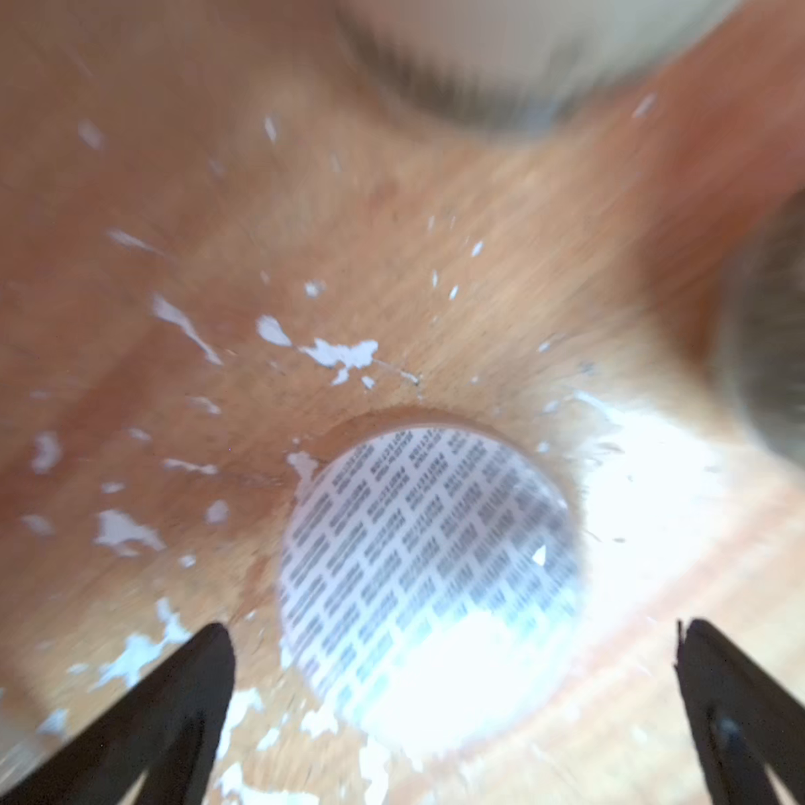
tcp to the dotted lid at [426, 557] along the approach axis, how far Approx. 1.1 in
